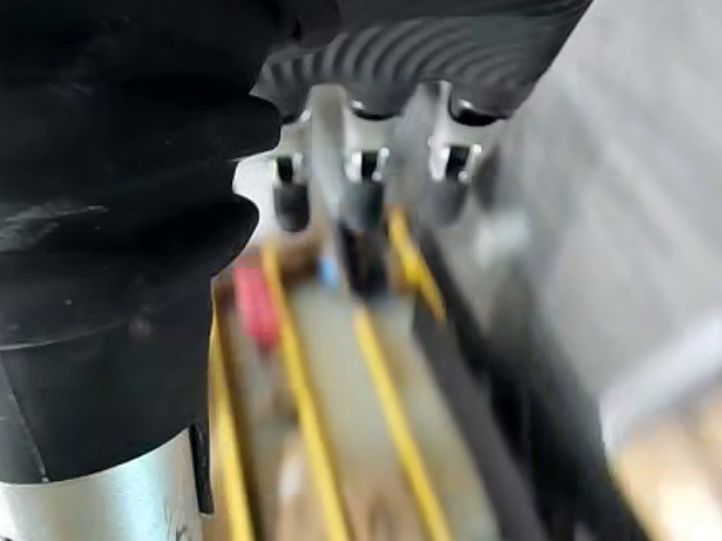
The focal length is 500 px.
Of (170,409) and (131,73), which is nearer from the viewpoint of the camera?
(131,73)

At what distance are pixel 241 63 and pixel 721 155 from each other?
1191 millimetres

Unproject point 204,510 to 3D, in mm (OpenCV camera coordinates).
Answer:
(-27, 42, 85)

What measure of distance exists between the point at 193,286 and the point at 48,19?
34mm

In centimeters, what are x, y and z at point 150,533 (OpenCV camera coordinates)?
(-3.2, 4.0, 7.3)

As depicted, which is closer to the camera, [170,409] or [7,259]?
[7,259]

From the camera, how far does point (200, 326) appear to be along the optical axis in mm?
72

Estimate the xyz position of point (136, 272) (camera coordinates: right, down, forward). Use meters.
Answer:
(-0.026, 0.000, 0.056)

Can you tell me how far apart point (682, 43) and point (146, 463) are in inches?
47.92

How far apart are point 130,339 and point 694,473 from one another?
0.59m

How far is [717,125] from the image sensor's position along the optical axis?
100.7cm

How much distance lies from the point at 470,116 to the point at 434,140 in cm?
1.9

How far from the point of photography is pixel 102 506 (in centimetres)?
6.7

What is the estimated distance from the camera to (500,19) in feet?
0.27

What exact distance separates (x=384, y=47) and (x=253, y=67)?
35 millimetres

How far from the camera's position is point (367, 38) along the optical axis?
0.08 metres

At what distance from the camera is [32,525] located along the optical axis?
0.210 feet

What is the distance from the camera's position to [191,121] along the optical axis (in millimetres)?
54

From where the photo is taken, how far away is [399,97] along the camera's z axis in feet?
0.38

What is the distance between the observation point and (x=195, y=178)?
62 mm

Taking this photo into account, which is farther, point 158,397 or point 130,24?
point 158,397
